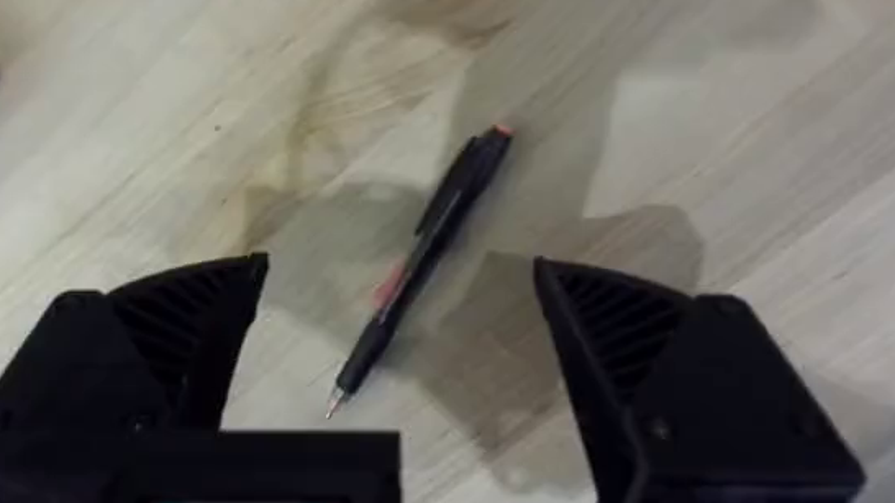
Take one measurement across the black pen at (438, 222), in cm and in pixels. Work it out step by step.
Physical size ≈ 14.0 cm
Edges: (329, 399), (499, 126)
Size in the image = √((499 - 329)² + (399 - 126)²) = 322 px
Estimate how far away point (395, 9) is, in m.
0.24
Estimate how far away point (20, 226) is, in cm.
28.2
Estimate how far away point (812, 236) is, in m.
0.23
